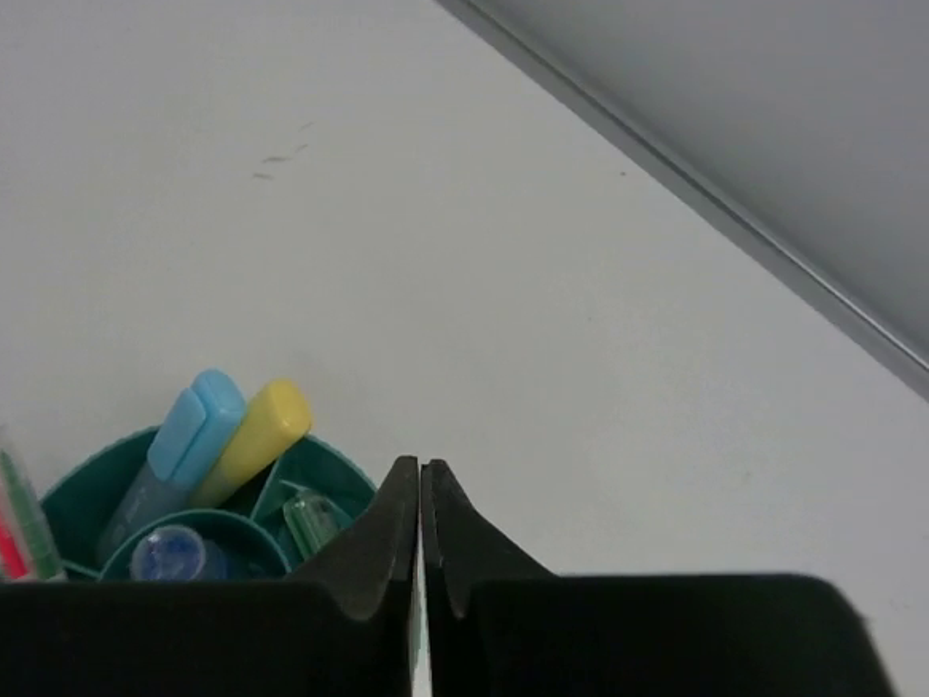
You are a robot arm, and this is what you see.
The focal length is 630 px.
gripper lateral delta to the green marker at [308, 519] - left: 5 centimeters
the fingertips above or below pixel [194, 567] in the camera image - above
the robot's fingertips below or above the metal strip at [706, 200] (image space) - below
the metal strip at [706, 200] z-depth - 47 centimeters
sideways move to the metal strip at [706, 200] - right: 22 centimeters
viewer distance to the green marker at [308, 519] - 27 centimeters
